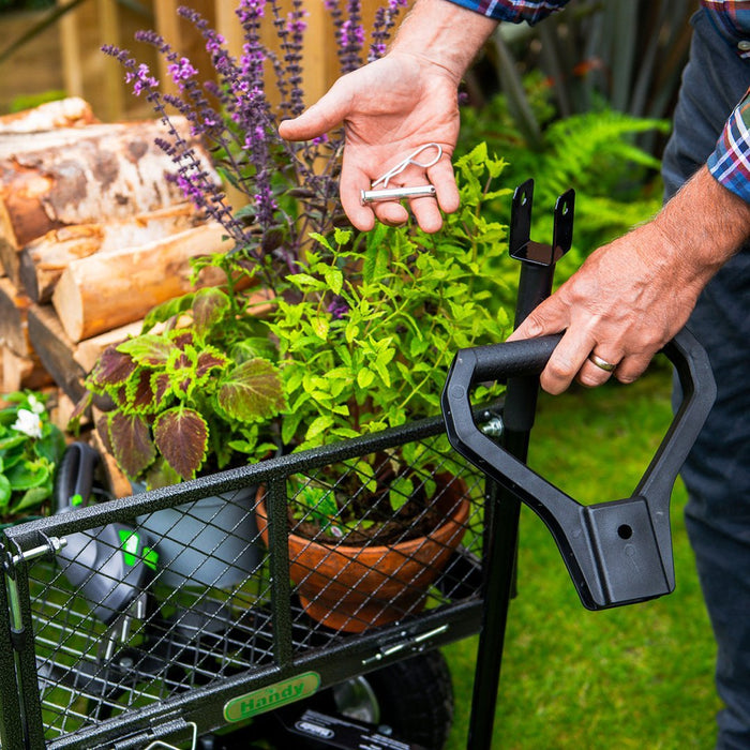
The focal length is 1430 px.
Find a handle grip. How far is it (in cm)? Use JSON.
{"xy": [604, 528], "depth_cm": 126.8}
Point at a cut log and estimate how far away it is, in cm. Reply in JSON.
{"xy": [91, 242], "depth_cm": 197.0}
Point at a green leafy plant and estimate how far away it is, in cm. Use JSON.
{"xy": [387, 340], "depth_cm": 147.3}
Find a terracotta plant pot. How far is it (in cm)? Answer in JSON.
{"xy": [372, 569], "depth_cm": 151.8}
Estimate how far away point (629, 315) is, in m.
1.34
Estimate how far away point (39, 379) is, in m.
2.08
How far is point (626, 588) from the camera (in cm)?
126.2
